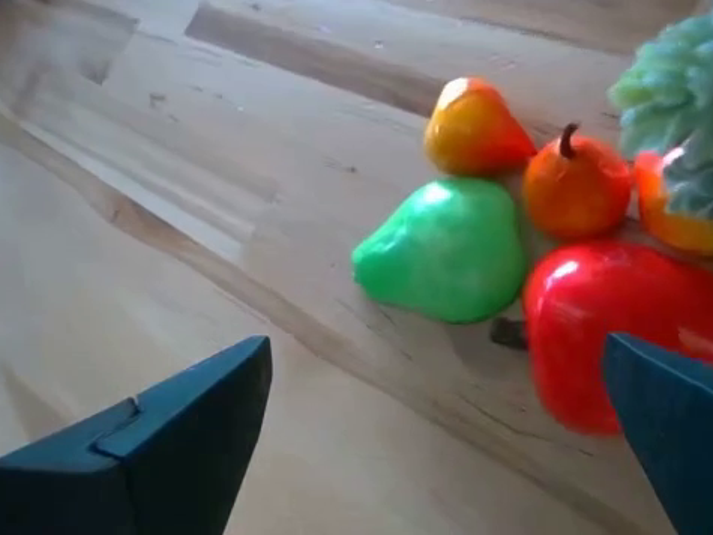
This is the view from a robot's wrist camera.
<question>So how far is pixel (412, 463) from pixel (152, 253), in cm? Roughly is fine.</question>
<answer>Approx. 15 centimeters</answer>
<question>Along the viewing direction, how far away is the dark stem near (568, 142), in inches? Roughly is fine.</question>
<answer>Approx. 5 inches</answer>
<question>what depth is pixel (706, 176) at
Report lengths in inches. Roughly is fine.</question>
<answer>Approx. 3 inches</answer>
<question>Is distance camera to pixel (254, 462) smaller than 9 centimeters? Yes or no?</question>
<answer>No</answer>
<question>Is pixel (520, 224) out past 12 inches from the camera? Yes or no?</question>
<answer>No</answer>
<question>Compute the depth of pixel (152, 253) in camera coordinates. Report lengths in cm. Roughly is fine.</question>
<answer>Approx. 23 centimeters</answer>
